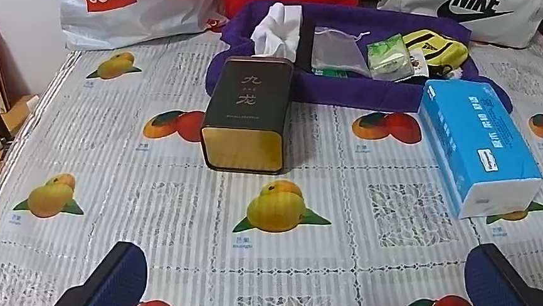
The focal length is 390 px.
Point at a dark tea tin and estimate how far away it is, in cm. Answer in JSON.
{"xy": [248, 115], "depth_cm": 35.8}
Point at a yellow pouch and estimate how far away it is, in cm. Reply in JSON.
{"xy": [438, 52], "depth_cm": 51.1}
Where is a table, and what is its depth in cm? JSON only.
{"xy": [313, 284], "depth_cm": 30.3}
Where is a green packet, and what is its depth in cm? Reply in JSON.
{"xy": [391, 58], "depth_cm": 48.6}
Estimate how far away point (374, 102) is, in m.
0.462
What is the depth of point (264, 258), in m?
0.316
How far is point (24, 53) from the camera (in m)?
0.692
